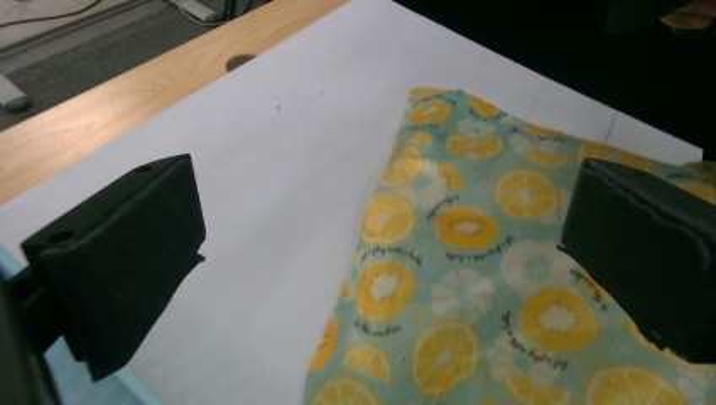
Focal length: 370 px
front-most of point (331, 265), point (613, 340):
Point (613, 340)
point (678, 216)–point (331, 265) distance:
25.0 cm
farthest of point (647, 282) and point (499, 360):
Point (499, 360)
